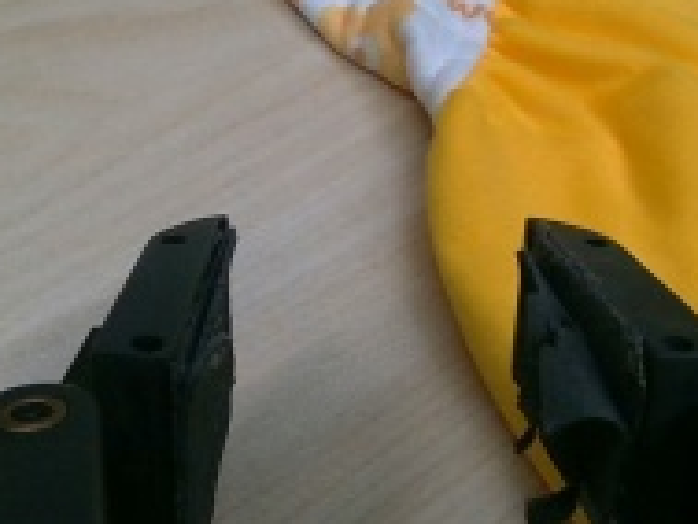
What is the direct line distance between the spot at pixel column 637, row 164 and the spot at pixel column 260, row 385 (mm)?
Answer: about 82 millimeters
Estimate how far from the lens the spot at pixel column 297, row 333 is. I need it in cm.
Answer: about 12.9 centimeters
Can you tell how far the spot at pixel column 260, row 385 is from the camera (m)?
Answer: about 0.123 meters
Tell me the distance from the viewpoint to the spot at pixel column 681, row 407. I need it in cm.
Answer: about 7.2 centimeters
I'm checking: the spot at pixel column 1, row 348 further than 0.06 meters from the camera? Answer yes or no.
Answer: yes
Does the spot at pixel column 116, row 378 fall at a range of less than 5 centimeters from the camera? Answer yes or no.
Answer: no
